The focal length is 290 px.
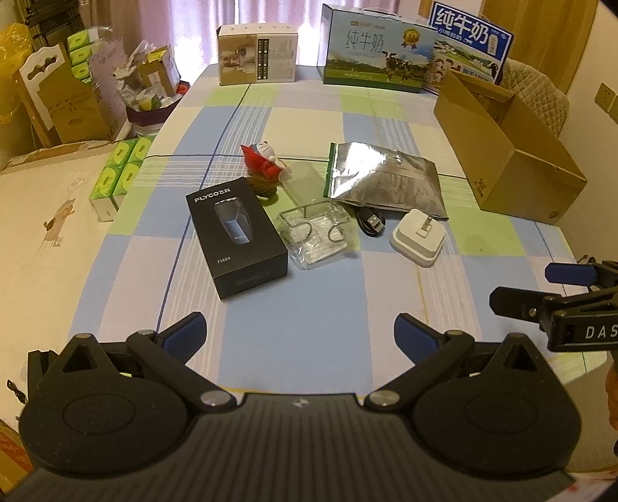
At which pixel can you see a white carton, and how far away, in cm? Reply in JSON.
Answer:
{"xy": [256, 53], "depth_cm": 54.9}

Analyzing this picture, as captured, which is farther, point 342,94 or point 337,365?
point 342,94

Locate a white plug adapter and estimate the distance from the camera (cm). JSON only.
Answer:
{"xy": [417, 239], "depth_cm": 33.2}

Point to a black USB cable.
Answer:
(370, 224)

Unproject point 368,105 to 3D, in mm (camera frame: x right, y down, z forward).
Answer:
(154, -322, 590)

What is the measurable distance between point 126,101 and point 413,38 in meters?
1.048

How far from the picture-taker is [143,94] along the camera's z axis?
2.981 ft

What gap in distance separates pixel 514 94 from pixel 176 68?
4.136ft

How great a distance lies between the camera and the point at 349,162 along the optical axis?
35.9cm

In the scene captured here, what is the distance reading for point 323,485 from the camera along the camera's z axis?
36 mm

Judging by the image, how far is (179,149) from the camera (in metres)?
0.450

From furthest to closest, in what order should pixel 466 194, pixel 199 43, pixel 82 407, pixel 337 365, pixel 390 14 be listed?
pixel 199 43
pixel 390 14
pixel 466 194
pixel 337 365
pixel 82 407

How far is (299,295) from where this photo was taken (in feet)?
1.017

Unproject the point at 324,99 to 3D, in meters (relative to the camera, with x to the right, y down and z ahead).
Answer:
(0.051, -0.328, 0.584)

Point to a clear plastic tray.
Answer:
(318, 233)

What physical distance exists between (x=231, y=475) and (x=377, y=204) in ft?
1.163

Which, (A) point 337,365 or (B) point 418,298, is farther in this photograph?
(B) point 418,298

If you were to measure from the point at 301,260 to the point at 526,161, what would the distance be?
36.9 centimetres

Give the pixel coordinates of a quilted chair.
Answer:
(541,89)

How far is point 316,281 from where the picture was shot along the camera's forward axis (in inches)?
12.69

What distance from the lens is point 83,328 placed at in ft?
0.842

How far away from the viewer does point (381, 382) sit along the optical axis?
25.8 cm

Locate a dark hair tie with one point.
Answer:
[265, 185]
